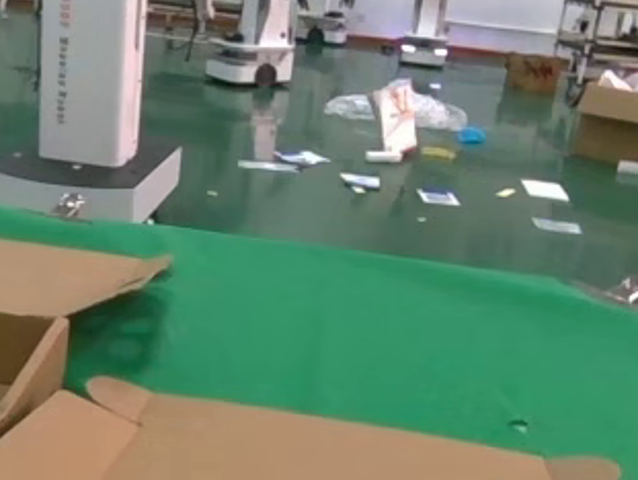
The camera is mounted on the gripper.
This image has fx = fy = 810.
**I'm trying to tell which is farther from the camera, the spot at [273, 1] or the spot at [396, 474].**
the spot at [273, 1]

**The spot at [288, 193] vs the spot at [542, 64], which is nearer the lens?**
the spot at [288, 193]

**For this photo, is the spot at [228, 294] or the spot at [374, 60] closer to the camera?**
the spot at [228, 294]

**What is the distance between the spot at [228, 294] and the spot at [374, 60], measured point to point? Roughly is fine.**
6.5 metres

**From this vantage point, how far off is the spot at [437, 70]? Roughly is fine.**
7.0 metres

